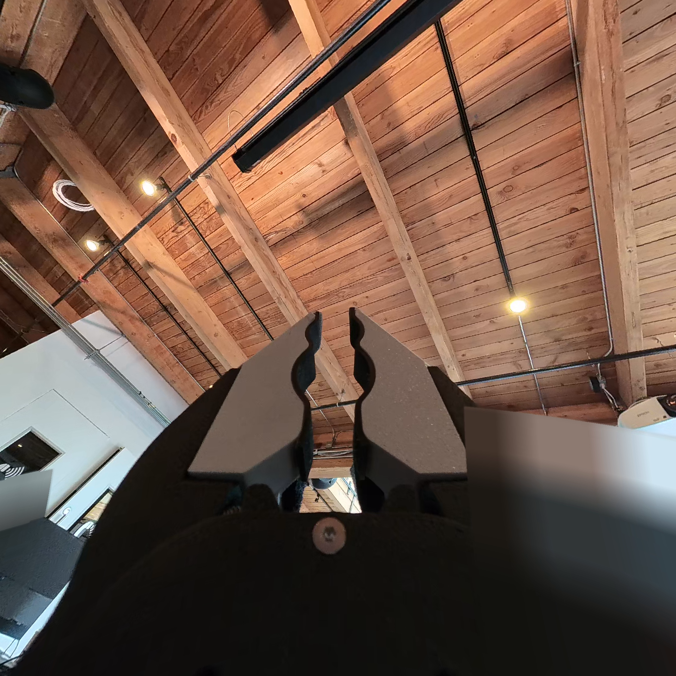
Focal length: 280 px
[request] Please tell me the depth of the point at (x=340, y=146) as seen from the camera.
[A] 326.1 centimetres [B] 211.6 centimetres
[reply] B
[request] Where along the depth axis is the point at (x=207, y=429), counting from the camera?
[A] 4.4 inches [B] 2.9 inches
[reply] B
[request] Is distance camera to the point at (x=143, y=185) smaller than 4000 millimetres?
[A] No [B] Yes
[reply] B
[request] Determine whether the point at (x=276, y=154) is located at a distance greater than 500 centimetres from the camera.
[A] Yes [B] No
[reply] B
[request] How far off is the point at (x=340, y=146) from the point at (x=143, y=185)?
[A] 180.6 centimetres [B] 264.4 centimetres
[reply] A
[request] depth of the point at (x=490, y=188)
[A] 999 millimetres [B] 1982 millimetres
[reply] B
